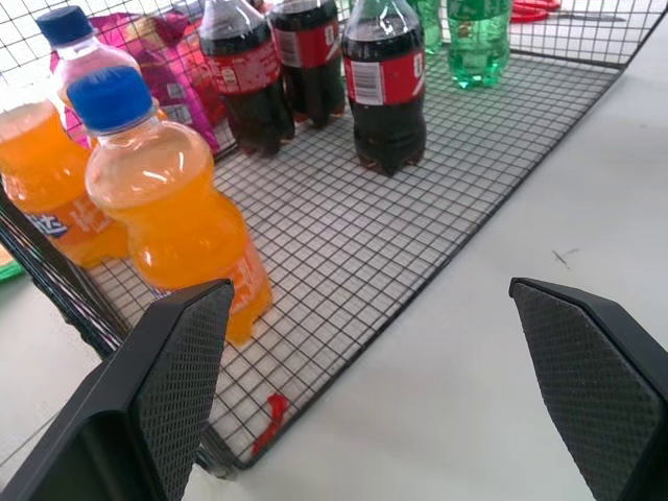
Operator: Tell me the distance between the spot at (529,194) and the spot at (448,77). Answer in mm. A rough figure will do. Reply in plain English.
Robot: The Euclidean distance from the spot at (529,194) to the spot at (448,77) measures 213 mm.
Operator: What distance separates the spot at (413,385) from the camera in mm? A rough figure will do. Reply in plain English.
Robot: The camera's distance to the spot at (413,385) comes out to 220 mm.
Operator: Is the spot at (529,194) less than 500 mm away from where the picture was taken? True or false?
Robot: true
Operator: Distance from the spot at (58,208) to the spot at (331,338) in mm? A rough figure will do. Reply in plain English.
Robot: The distance of the spot at (331,338) from the spot at (58,208) is about 208 mm.
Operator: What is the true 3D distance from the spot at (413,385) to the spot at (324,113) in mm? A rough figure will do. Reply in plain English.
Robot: The 3D distance between the spot at (413,385) and the spot at (324,113) comes to 290 mm.
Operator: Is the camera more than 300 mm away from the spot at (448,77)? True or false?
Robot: true
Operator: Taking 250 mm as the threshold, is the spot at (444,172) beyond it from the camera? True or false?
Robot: true
